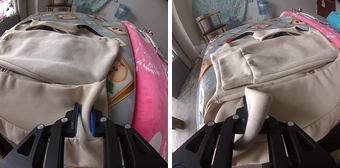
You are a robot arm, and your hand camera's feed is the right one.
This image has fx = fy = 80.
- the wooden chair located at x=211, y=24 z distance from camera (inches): 47.0
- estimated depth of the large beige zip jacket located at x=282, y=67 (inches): 6.0
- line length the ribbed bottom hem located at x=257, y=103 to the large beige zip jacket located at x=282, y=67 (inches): 4.2
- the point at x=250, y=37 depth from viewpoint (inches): 10.5
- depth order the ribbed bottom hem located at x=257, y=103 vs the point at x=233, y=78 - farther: point at x=233, y=78
